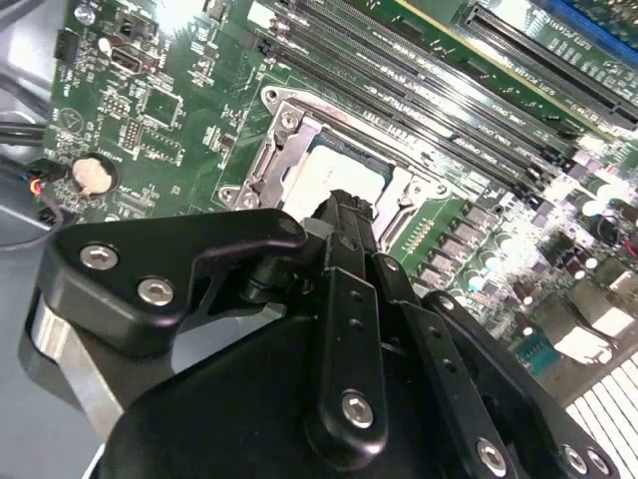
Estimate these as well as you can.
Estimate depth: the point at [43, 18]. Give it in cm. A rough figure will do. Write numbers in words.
nineteen centimetres
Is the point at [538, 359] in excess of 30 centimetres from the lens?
no
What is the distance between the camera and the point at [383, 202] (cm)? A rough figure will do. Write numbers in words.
twenty centimetres
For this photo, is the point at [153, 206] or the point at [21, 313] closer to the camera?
the point at [21, 313]
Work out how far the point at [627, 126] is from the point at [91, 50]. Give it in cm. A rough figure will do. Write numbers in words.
twenty-four centimetres
